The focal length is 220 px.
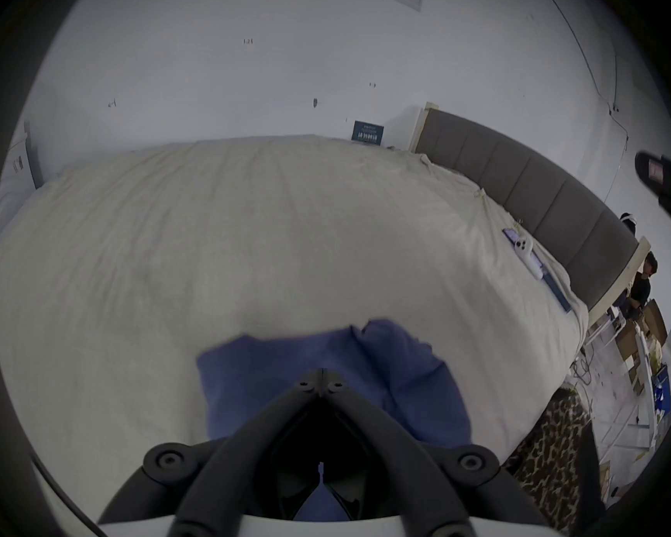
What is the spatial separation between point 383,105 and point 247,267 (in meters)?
1.16

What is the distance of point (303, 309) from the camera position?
0.767 feet

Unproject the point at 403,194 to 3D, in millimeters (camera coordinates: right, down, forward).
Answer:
(180, -193, 539)

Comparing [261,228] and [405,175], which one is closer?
[261,228]

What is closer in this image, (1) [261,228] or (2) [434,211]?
(1) [261,228]

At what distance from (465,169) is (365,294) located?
87.2 centimetres

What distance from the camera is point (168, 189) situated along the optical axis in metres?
0.35

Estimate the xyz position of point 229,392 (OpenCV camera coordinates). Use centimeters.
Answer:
(-7.9, 9.3, 13.5)

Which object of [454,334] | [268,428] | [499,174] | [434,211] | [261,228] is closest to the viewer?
[268,428]

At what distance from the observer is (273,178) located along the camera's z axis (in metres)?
0.46

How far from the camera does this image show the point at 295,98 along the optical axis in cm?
80.3

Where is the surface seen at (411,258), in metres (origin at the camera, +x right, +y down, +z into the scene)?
(0.125, -0.017, 0.349)

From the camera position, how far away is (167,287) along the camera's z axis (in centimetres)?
20.5

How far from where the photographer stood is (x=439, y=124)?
87.8cm

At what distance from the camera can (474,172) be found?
75.0cm

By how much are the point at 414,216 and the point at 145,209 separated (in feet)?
1.81

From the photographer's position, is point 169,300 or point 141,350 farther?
point 169,300

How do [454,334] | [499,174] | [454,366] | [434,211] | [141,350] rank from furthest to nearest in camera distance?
[499,174] > [434,211] > [454,334] > [454,366] > [141,350]

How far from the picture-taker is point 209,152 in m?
0.56

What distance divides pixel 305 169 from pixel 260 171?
0.389 feet

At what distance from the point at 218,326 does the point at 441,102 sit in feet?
5.01

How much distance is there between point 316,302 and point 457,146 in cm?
100.0

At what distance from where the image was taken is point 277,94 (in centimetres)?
76.2
